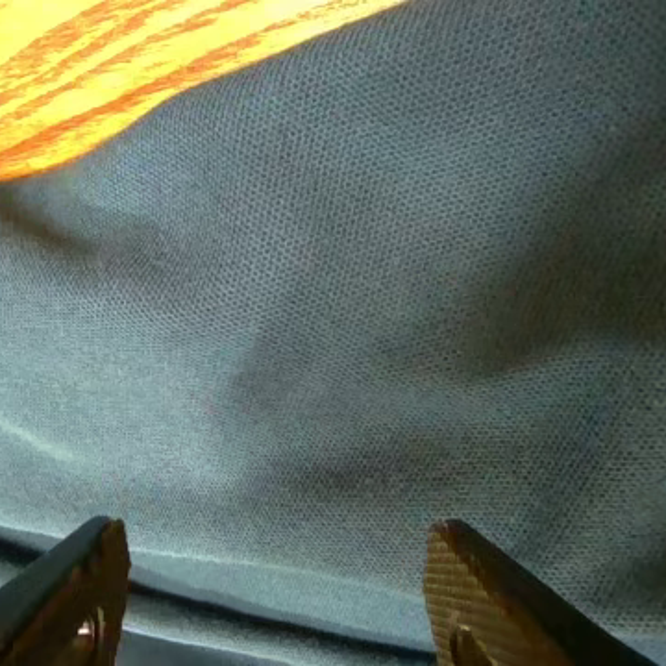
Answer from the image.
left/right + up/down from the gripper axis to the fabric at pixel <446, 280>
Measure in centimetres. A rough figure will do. 4 centimetres to the right, then 3 centimetres up.
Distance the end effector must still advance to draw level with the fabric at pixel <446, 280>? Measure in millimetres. 44 millimetres.
